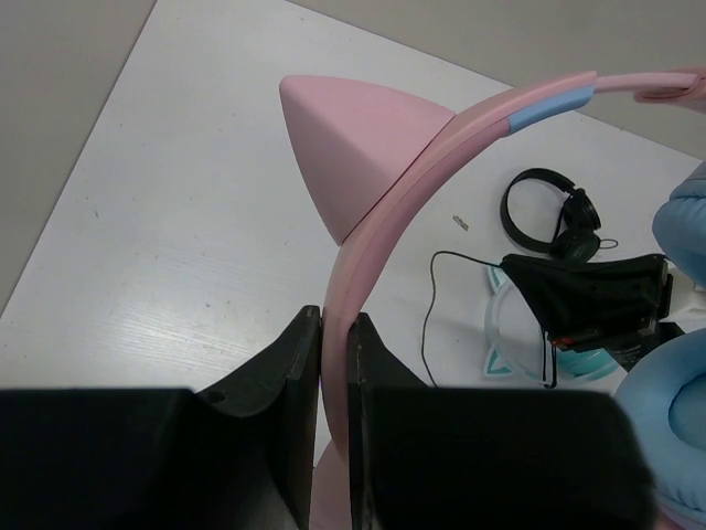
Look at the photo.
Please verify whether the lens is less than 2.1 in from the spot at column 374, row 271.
Nope
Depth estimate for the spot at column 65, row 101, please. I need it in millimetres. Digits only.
537
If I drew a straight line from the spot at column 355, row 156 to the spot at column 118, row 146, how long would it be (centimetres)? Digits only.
58.0
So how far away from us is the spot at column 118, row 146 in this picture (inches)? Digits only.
22.6
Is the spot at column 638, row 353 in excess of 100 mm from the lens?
Yep
